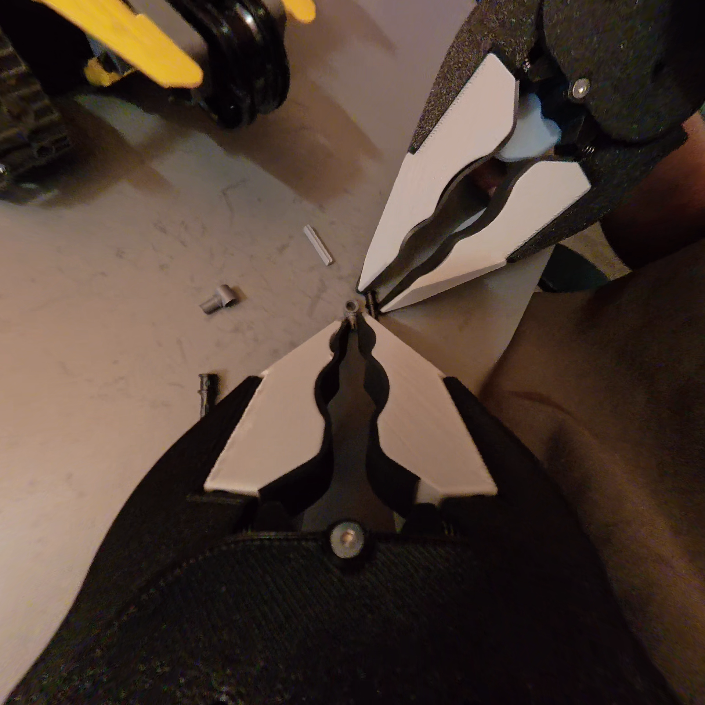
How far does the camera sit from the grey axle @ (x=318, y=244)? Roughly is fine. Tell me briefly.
The depth is 0.16 meters.
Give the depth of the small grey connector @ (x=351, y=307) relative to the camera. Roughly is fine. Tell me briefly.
Maybe 0.16 meters.
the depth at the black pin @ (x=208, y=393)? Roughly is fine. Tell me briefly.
About 0.12 meters.
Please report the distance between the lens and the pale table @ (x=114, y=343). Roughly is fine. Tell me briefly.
Looks like 0.12 meters.
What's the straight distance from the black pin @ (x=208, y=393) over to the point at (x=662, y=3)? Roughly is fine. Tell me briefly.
approx 0.21 meters
